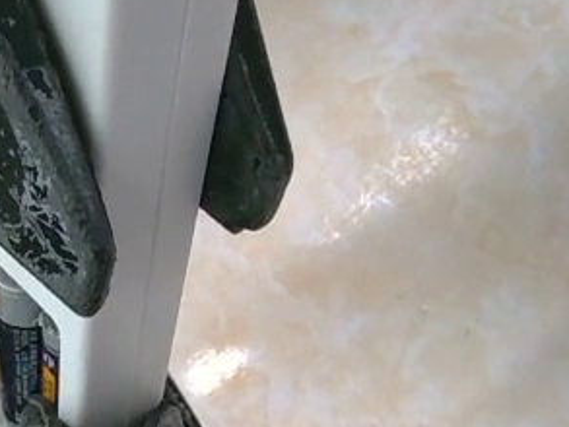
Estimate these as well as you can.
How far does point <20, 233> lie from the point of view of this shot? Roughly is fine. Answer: 10 cm
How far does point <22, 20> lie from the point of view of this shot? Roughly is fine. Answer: 8 cm
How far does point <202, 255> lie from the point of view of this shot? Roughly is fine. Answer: 41 cm
